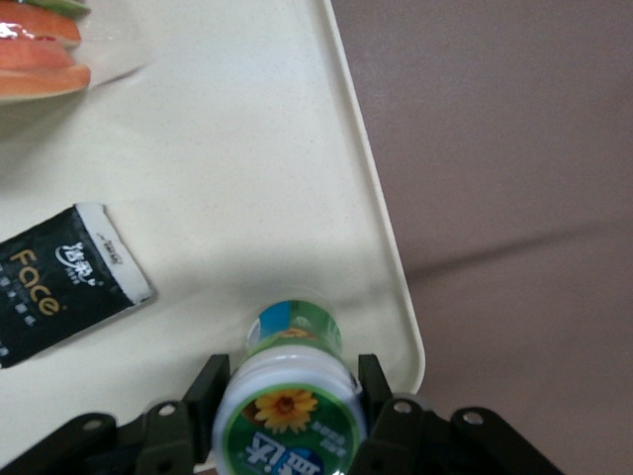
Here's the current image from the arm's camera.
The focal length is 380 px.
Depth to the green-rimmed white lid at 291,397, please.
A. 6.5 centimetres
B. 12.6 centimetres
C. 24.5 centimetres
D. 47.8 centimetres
B

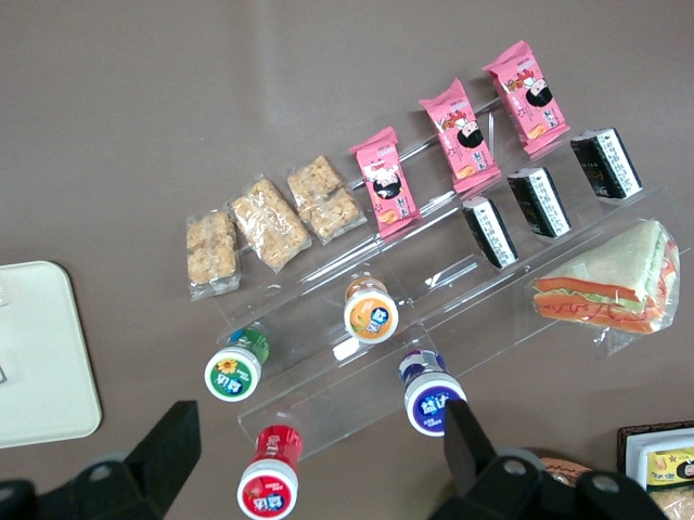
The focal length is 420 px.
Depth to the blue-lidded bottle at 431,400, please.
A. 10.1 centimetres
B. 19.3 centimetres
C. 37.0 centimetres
C

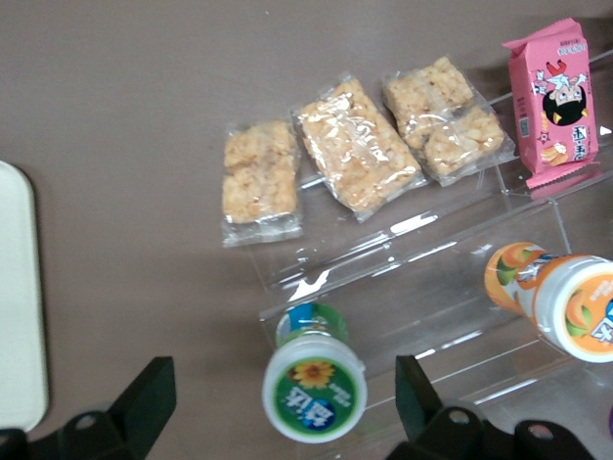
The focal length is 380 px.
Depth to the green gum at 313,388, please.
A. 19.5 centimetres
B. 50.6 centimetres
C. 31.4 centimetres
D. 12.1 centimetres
A

